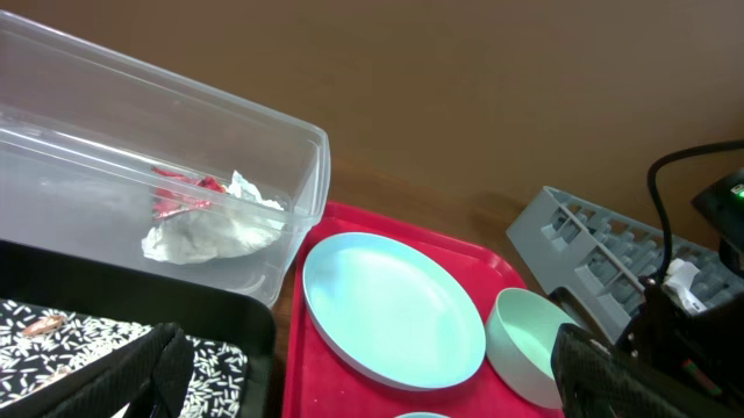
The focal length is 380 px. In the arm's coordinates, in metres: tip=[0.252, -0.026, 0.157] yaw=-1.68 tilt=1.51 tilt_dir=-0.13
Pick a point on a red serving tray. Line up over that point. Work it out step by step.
Red serving tray: pixel (329, 390)
Where the gripper would land: below the image
Error right in the image ≈ 0.040 m
Error up in the image ≈ 0.104 m
Image right, in the arm's axes = (cos(yaw), sin(yaw)) = (cos(-1.68), sin(-1.68)) = (-0.109, -0.994)
Image up, in the arm's axes = (-sin(yaw), cos(yaw)) = (0.994, -0.109)
Move = error right · image right + error up · image up = 0.040 · (-0.109, -0.994) + 0.104 · (0.994, -0.109) = (0.099, -0.051) m
Target = tip + move = (0.252, -0.026) + (0.099, -0.051) = (0.351, -0.077) m
Length of the move = √(0.099² + (-0.051)²) = 0.111 m
Lined up to begin with (within 0.02 m)? 0.111 ≥ 0.02, so no
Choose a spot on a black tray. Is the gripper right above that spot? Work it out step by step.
Black tray: pixel (50, 279)
Where the gripper would land: below the image
Error right in the image ≈ -0.154 m
Error up in the image ≈ 0.115 m
Image right, in the arm's axes = (cos(yaw), sin(yaw)) = (cos(-1.68), sin(-1.68)) = (-0.109, -0.994)
Image up, in the arm's axes = (-sin(yaw), cos(yaw)) = (0.994, -0.109)
Move = error right · image right + error up · image up = -0.154 · (-0.109, -0.994) + 0.115 · (0.994, -0.109) = (0.131, 0.141) m
Target = tip + move = (0.252, -0.026) + (0.131, 0.141) = (0.383, 0.115) m
Length of the move = √(0.131² + 0.141²) = 0.192 m
Lined up (within 0.02 m)? 0.192 ≥ 0.02, so no
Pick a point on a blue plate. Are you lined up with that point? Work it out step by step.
Blue plate: pixel (393, 312)
Where the gripper would land: below the image
Error right in the image ≈ 0.094 m
Error up in the image ≈ 0.200 m
Image right, in the arm's axes = (cos(yaw), sin(yaw)) = (cos(-1.68), sin(-1.68)) = (-0.109, -0.994)
Image up, in the arm's axes = (-sin(yaw), cos(yaw)) = (0.994, -0.109)
Move = error right · image right + error up · image up = 0.094 · (-0.109, -0.994) + 0.200 · (0.994, -0.109) = (0.189, -0.115) m
Target = tip + move = (0.252, -0.026) + (0.189, -0.115) = (0.441, -0.141) m
Length of the move = √(0.189² + (-0.115)²) = 0.221 m
Lined up (within 0.02 m)? 0.221 ≥ 0.02, so no
